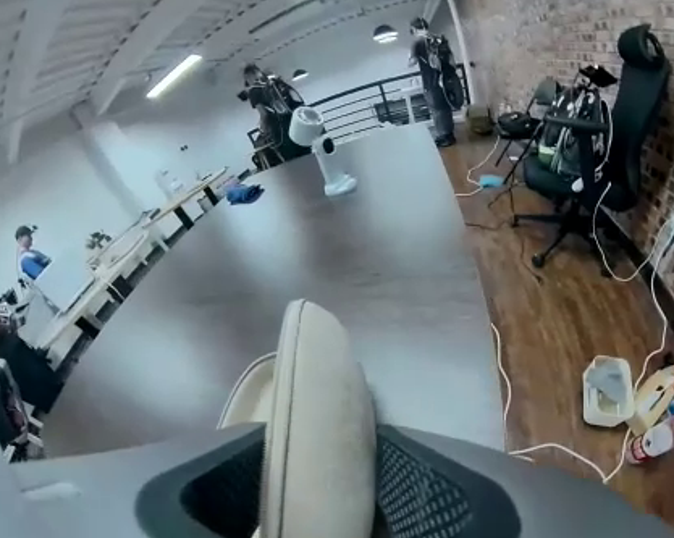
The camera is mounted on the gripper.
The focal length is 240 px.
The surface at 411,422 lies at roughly 14cm from the camera.
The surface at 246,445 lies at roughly 7cm from the camera.
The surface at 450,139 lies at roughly 299cm from the camera.
